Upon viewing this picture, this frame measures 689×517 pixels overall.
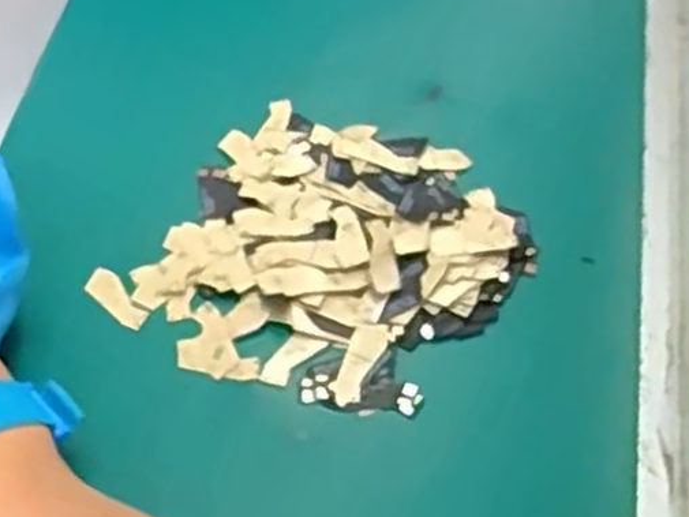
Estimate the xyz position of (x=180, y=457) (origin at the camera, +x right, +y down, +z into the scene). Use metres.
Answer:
(-0.067, 0.081, 0.394)

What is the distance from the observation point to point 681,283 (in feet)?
1.415

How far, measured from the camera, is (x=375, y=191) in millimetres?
453

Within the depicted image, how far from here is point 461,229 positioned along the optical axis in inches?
17.32

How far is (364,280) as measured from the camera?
1.364 feet

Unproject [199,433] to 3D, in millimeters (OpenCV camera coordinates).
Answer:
(-59, 71, 394)

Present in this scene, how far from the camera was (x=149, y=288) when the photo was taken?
1.408 feet

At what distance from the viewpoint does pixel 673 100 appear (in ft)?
1.625

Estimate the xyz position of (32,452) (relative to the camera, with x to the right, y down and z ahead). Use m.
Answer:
(-0.103, 0.063, 0.313)

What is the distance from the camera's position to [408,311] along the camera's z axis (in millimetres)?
414

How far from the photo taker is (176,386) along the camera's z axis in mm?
403

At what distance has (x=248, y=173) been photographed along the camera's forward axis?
1.528 ft
